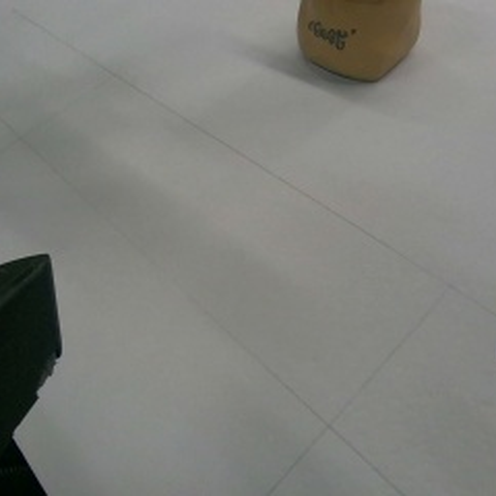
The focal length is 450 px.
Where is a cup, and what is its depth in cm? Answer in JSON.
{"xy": [358, 36], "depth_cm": 28.7}
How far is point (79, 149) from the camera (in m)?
0.33
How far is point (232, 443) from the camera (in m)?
0.20
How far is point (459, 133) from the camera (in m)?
0.28
